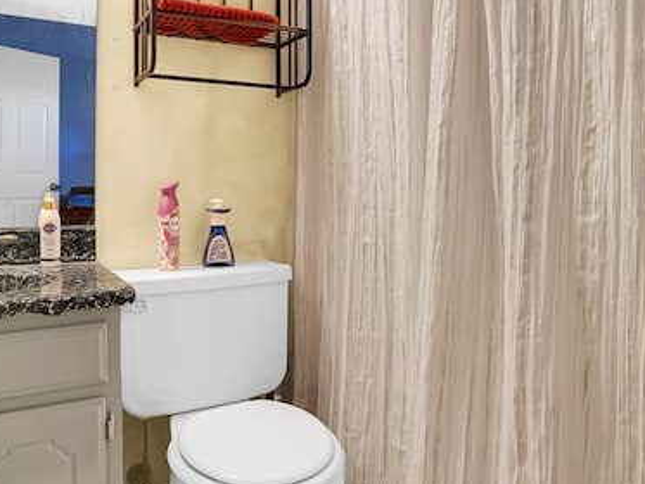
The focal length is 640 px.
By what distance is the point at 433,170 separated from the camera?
52.0 inches

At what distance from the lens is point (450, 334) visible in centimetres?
133

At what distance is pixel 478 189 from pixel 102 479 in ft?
3.23

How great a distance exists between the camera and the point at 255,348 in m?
1.83

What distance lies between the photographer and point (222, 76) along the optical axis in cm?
199

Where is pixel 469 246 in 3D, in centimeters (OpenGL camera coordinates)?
(31, -1, -131)

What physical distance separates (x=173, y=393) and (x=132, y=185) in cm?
62

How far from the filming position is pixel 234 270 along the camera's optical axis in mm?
1824

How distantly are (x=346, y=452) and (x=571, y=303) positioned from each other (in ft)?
3.02

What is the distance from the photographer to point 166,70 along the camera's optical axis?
6.27 feet

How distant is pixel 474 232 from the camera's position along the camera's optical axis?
1.31 m

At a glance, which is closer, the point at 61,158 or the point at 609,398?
the point at 609,398

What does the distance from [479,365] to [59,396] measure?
85 centimetres

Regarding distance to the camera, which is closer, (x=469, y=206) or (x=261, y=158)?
(x=469, y=206)

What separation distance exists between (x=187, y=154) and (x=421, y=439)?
110cm

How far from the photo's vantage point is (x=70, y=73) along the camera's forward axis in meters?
1.81

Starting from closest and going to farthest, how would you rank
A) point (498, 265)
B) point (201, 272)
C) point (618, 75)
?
point (618, 75) < point (498, 265) < point (201, 272)

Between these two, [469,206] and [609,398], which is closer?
[609,398]

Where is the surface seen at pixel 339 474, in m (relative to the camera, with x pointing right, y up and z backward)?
(0.04, -0.51, -1.45)

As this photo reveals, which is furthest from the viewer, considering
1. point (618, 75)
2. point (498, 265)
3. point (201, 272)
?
point (201, 272)

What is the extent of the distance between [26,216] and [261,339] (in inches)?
28.8

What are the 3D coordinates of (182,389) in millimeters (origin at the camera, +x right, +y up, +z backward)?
(-364, -384, -1724)

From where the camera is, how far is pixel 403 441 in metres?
1.57
